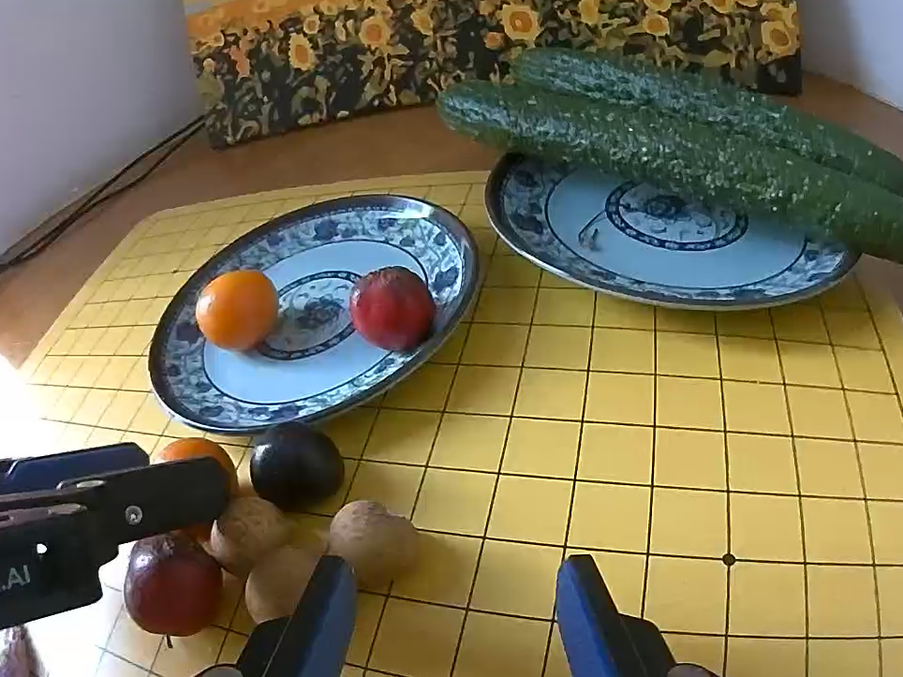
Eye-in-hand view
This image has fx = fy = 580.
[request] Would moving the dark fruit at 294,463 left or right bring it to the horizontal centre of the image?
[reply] right
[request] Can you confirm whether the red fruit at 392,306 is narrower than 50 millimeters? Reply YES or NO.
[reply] YES
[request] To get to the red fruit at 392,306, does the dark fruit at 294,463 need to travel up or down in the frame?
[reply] up
